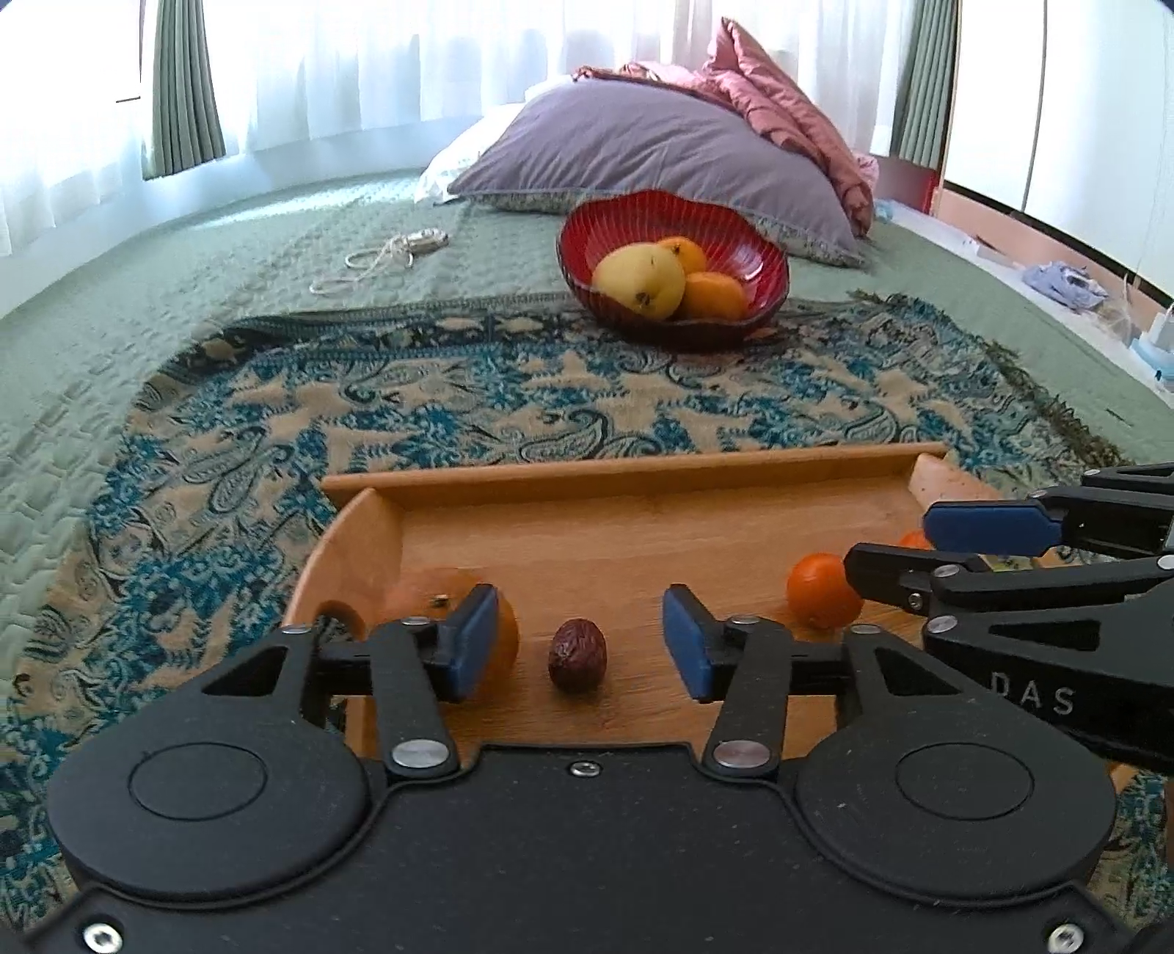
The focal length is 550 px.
Let's figure out how wide the wrinkled brown date is. [centimeters] 2.2
Estimate depth: the large orange fruit. [centimeters] 17.4
